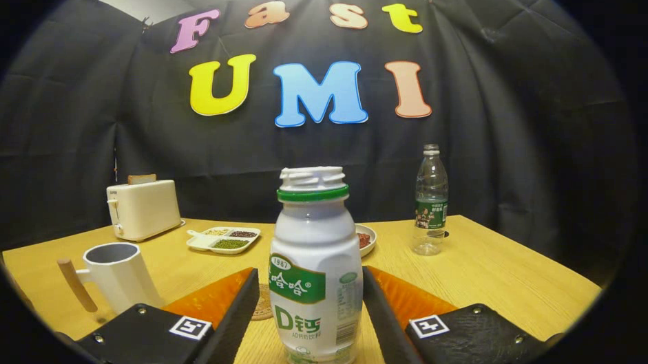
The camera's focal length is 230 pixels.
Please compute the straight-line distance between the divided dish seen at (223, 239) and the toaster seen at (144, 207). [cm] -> 28.3 cm
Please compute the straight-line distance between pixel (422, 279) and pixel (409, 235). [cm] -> 22.4 cm
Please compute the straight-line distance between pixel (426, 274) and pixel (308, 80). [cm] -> 86.2 cm
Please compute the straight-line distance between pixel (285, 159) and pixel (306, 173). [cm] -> 78.1 cm
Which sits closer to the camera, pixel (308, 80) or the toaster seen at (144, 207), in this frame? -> the toaster seen at (144, 207)
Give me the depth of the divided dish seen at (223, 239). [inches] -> 18.4 in
